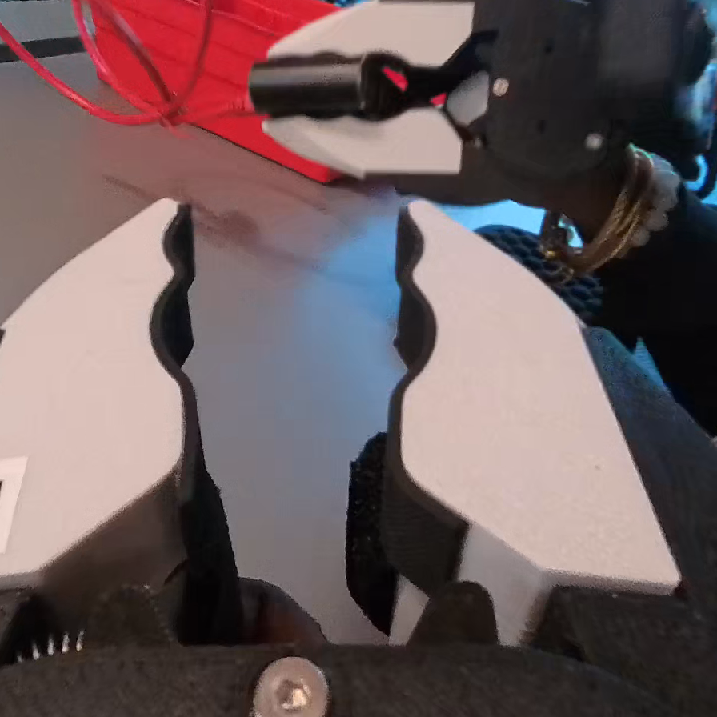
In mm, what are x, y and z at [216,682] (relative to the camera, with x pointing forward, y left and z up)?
(54, 12, -24)

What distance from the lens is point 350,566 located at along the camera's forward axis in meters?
0.237

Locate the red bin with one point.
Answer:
(194, 29)

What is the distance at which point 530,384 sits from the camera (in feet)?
0.285

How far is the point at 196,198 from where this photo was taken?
0.427 m

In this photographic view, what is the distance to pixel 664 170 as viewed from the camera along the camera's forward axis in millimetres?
281

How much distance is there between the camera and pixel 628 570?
6.9 centimetres

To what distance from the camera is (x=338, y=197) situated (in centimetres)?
49.1

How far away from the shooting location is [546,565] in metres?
0.069

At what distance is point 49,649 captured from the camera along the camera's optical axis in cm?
6.8
